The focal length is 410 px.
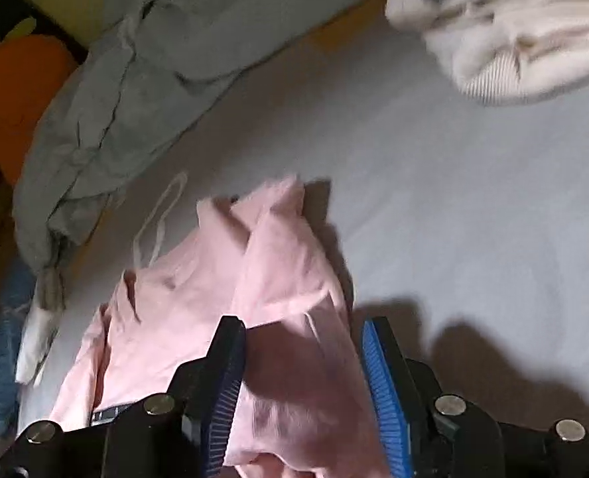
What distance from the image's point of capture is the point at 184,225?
39.9 centimetres

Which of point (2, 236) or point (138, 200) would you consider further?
point (2, 236)

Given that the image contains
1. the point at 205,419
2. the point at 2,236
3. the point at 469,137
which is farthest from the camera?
the point at 2,236

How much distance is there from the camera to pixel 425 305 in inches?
6.36

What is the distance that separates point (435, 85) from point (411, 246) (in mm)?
101

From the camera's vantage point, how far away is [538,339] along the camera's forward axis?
4.64 inches

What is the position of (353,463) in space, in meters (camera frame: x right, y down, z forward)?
(0.019, 0.073, 0.118)

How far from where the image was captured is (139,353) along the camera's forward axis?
0.344m

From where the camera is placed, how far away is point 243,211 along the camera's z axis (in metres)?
0.286

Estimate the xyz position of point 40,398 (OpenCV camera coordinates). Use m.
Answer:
(-0.417, 0.266, 0.540)

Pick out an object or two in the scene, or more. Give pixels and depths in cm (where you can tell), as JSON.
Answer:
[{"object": "pink garment", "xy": [286, 306]}, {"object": "rumpled grey-green blanket", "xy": [146, 67], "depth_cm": 53.9}]

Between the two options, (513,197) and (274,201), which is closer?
(513,197)

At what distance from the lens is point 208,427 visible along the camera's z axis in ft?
0.246

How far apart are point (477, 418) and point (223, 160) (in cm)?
36.0

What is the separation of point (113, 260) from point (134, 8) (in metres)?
0.398

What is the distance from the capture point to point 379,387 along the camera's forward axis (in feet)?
0.314

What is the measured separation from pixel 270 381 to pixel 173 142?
506mm

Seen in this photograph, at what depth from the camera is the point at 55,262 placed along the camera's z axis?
803 millimetres
